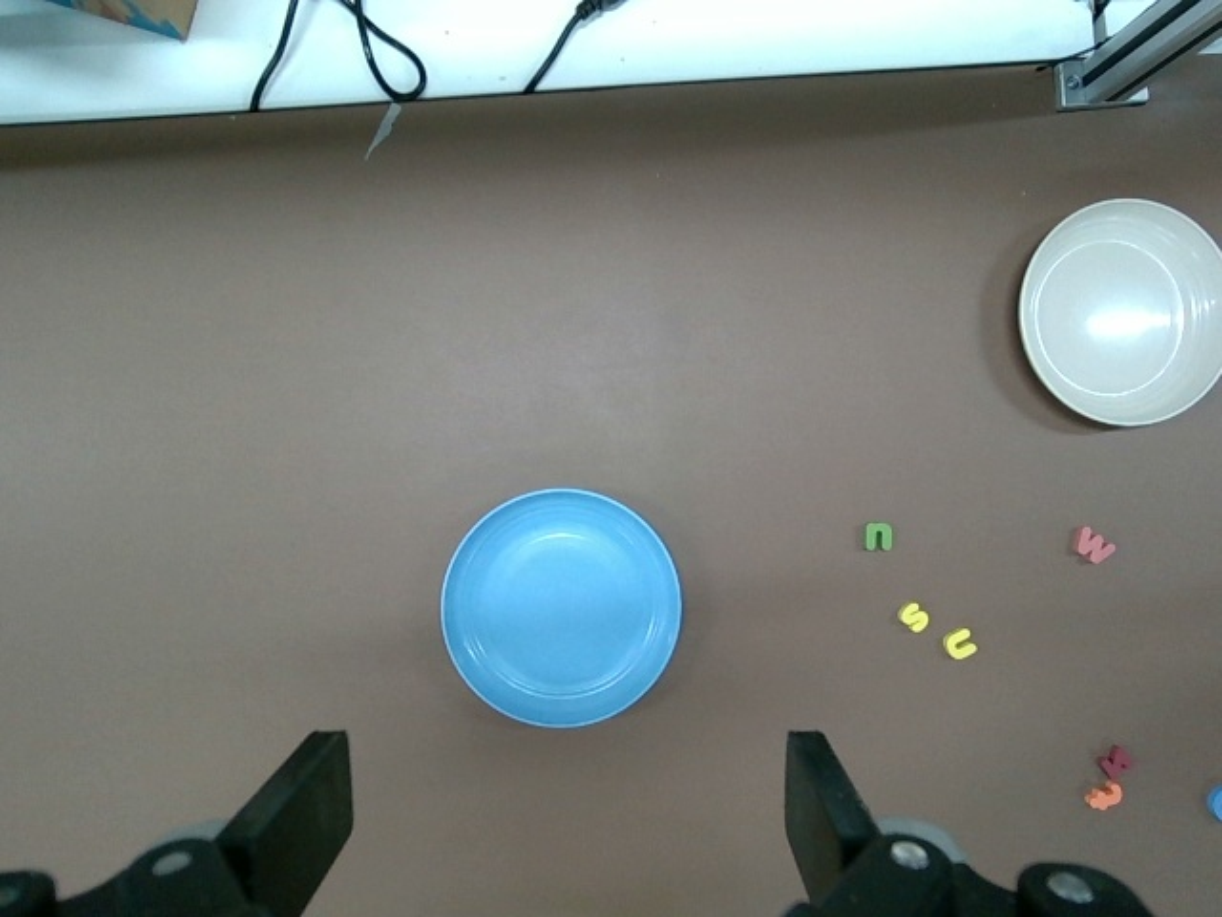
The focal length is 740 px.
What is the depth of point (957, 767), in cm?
65.5
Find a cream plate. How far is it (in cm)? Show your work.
Pixel: (1119, 314)
Opposite edges: (1119, 199), (1119, 426)
Span in the image = 426 − 199 = 227 px
True span ≈ 19.9 cm
Distance from the camera = focal length × true span / span in the image = 740 × 19.9 / 227 = 64.9 cm
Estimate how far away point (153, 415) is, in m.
0.618
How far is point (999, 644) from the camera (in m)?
0.656
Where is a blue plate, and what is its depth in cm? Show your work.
Pixel: (562, 608)
Opposite edges: (440, 608), (682, 608)
Span in the image = 682 − 440 = 242 px
True span ≈ 20.1 cm
Distance from the camera = focal length × true span / span in the image = 740 × 20.1 / 242 = 61.5 cm
